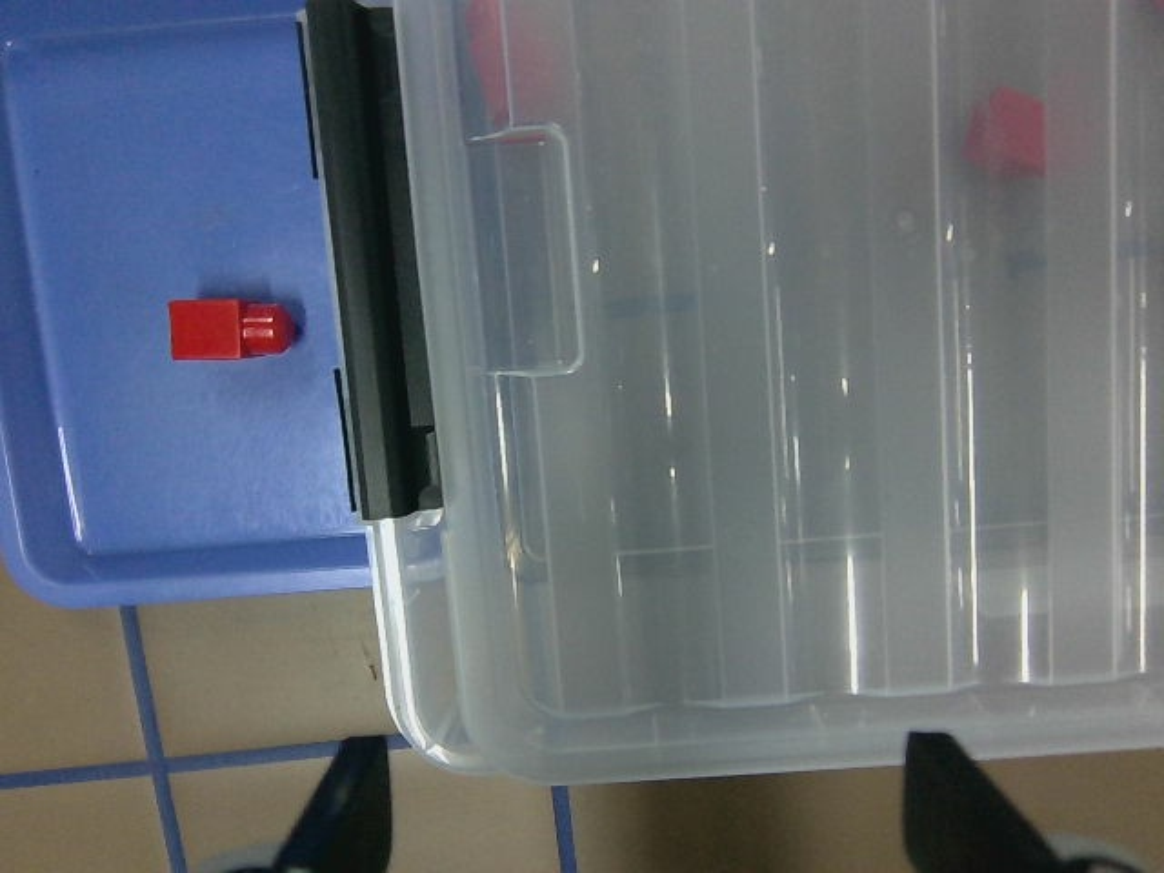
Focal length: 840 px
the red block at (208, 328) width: 1.2 inches.
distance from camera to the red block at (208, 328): 17.3 inches.
